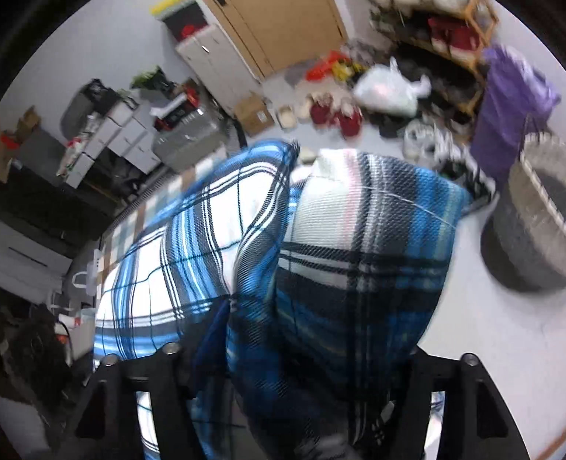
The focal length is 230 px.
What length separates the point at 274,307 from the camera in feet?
0.253

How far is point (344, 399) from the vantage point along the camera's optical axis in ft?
0.207

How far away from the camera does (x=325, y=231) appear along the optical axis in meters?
0.064

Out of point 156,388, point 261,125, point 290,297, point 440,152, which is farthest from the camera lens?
point 261,125

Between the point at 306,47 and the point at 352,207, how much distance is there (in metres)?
1.778

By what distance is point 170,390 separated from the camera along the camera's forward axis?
45mm

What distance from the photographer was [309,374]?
7.2 centimetres

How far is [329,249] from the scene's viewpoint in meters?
0.063

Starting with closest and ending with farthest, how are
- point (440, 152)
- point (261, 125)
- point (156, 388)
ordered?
point (156, 388) → point (440, 152) → point (261, 125)

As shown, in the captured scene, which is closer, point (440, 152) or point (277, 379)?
point (277, 379)

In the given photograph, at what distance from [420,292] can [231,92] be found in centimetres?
139.6

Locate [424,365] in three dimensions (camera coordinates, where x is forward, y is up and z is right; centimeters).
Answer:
(5.7, -4.6, 4.9)

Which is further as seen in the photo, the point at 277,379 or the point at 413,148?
the point at 413,148

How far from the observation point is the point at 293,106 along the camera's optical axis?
1089 mm

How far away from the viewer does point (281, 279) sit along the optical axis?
0.074 meters

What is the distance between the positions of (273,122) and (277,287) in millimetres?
1194

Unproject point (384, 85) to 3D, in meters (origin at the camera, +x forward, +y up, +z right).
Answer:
(0.680, 0.561, 0.379)

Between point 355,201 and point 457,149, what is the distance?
860 mm

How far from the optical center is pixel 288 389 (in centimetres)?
7.3

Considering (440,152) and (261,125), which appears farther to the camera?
(261,125)

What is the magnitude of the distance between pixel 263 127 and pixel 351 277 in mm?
1223

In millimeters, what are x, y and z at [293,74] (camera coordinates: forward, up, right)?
(1286, 1058, 59)
